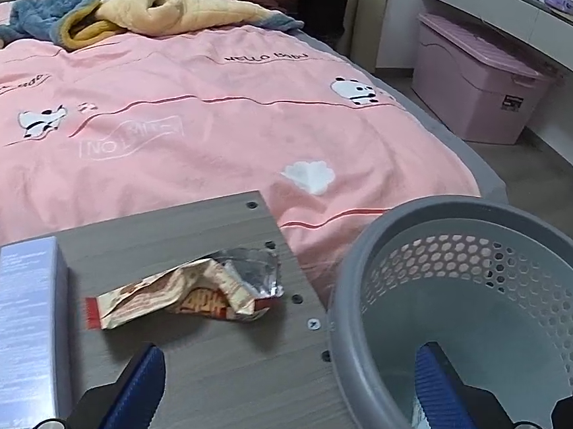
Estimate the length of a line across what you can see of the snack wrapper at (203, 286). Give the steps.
Physical size ≈ 10.8 cm
Edges: (108, 292), (279, 282)
Apparent size = sqrt((279 - 108)^2 + (292 - 282)^2) = 171 px
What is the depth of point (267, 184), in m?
0.46
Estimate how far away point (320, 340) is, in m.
0.25
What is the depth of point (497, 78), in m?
1.47
